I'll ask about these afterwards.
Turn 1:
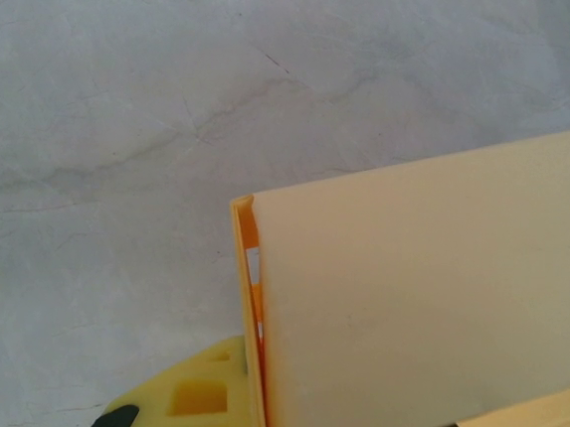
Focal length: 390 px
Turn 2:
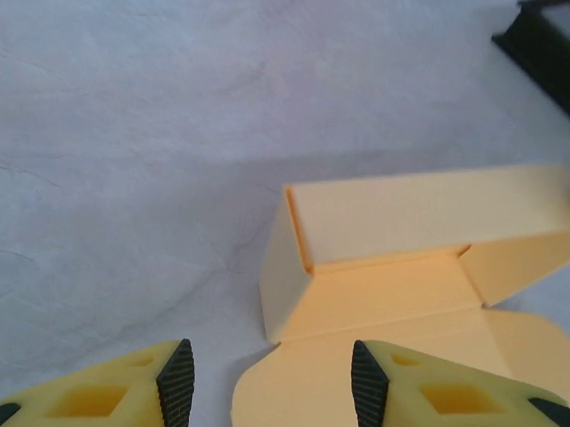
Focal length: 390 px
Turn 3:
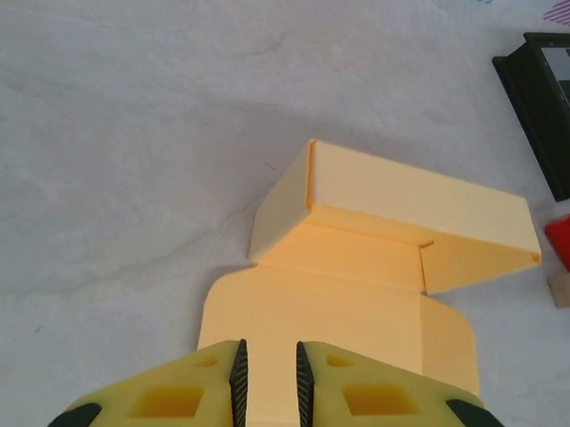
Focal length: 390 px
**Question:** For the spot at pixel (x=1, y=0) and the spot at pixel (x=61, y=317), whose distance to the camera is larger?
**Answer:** Farther: the spot at pixel (x=1, y=0)

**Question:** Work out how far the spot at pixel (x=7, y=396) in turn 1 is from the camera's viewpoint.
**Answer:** Looks like 155 mm.

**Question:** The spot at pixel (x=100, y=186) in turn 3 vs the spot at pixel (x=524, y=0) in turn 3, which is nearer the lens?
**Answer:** The spot at pixel (x=100, y=186) in turn 3 is nearer.

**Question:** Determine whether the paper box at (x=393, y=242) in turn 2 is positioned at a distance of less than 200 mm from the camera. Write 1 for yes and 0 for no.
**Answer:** 1

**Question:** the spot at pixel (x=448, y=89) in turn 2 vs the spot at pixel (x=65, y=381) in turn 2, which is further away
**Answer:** I'd go with the spot at pixel (x=448, y=89) in turn 2.

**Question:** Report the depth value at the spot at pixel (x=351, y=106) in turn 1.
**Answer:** Roughly 242 mm.

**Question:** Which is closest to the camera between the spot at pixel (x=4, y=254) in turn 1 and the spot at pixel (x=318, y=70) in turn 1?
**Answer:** The spot at pixel (x=4, y=254) in turn 1 is nearer the lens.

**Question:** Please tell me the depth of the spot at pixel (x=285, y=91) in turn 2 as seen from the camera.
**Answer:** Around 340 mm.

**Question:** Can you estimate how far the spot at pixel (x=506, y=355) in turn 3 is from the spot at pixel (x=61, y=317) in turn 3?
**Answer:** Just about 344 mm.

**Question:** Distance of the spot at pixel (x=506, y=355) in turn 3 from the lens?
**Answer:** 334 mm from the camera.

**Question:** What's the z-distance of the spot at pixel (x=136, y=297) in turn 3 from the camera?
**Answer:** Close to 246 mm.

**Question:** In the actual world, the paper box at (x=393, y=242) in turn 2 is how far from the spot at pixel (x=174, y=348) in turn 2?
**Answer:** ~105 mm

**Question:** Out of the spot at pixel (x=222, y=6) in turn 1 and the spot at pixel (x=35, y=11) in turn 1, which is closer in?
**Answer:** the spot at pixel (x=35, y=11) in turn 1

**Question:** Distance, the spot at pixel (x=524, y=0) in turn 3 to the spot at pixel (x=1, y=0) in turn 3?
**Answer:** 567 mm or so.

